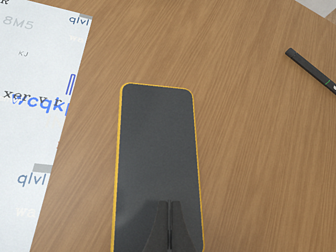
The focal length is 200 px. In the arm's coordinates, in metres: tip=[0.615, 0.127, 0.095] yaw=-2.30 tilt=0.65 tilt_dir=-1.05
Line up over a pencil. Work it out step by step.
Pencil: pixel (311, 70)
Going straight down, the gripper lands at: (160, 207)
Error right in the image ≈ 0.189 m
Error up in the image ≈ 0.161 m
Image right, in the arm's axes = (cos(yaw), sin(yaw)) = (cos(-2.30), sin(-2.30)) = (-0.666, -0.746)
Image up, in the arm's axes = (-sin(yaw), cos(yaw)) = (0.746, -0.666)
Move = error right × image right + error up × image up = 0.189 × (-0.666, -0.746) + 0.161 × (0.746, -0.666) = (-0.006, -0.248) m
Goal = tip + move = (0.615, 0.127) + (-0.006, -0.248) = (0.609, -0.121) m
Distance to move = √((-0.006)² + (-0.248)²) = 0.248 m
Lined up to begin with (within 0.02 m)? 0.248 ≥ 0.02, so no
